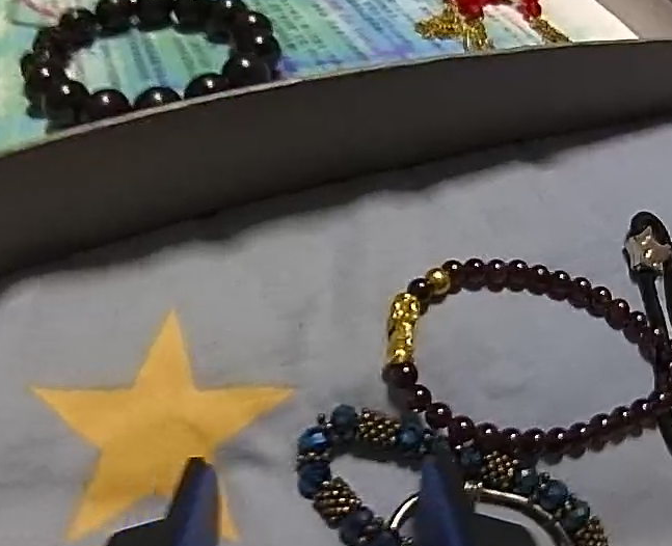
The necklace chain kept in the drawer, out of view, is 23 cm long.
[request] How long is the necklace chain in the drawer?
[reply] The necklace chain in the drawer is 23 cm long.
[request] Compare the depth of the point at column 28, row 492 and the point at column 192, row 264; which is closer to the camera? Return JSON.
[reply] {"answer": "point at column 28, row 492"}
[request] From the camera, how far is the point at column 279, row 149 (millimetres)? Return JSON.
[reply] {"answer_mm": 147}
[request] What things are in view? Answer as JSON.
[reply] ["black beaded bracelet", "dark red beaded bracelet with gold charm", "blue beaded bracelet", "silver-coloured metal ring-shaped piece", "black cord with silver star", "red and gold ornament", "thick book-like object with a teal and white top", "grey cloth with yellow star", "gripper fingers"]
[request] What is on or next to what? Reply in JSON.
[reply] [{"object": "black beaded bracelet", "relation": "on", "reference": "teal and white book-like object"}, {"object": "dark red beaded bracelet", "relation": "on", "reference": "grey cloth"}, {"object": "blue beaded bracelet", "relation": "next to", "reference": "dark red beaded bracelet"}]
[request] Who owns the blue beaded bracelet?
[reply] Can't tell from the photo.
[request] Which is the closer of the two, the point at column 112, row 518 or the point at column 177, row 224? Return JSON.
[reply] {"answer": "point at column 112, row 518"}
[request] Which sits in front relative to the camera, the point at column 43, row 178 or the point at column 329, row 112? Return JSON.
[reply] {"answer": "point at column 43, row 178"}
